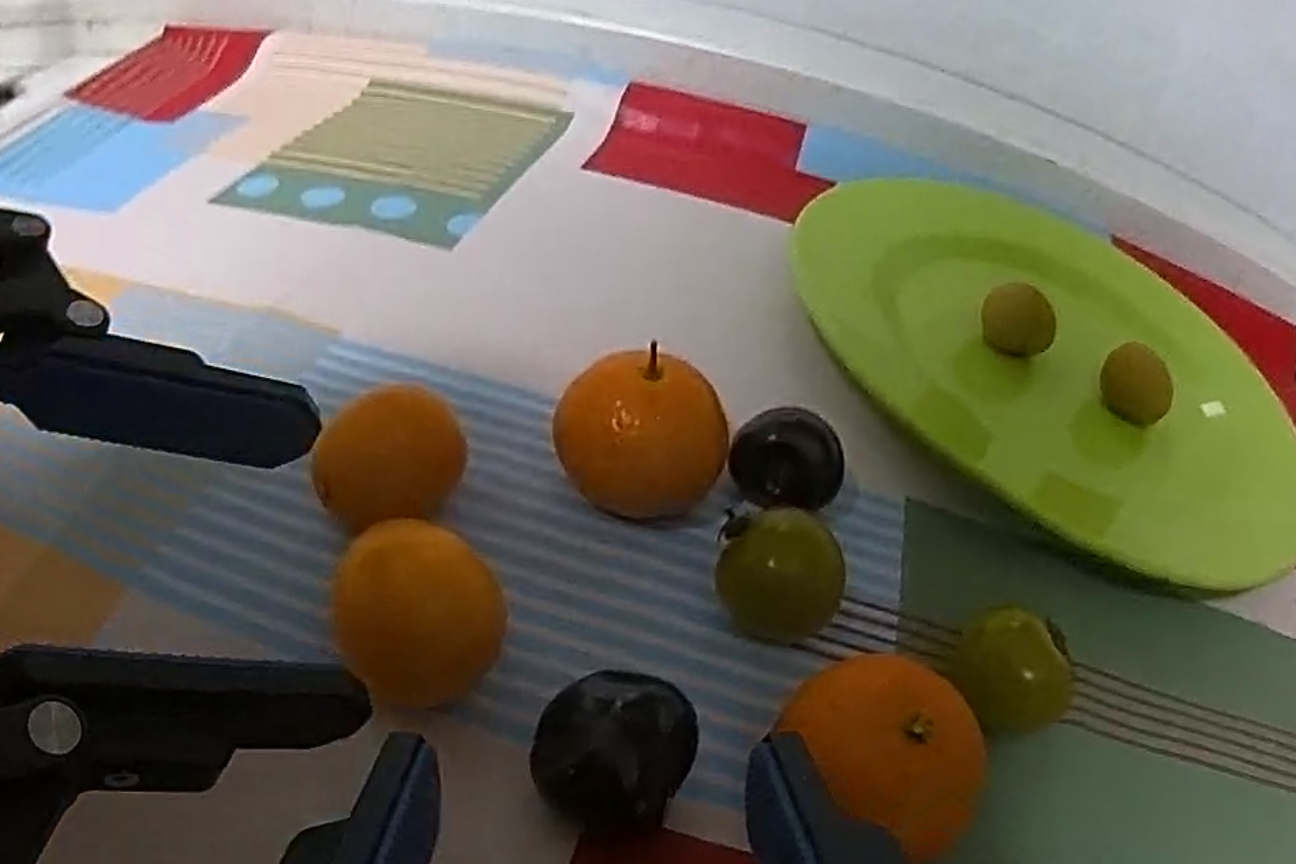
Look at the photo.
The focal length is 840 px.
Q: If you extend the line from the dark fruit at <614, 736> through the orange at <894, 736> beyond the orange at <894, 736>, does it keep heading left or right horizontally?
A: Right.
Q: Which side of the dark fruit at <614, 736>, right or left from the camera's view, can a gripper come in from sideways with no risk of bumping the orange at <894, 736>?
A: Left.
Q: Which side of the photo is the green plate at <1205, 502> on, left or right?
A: Right.
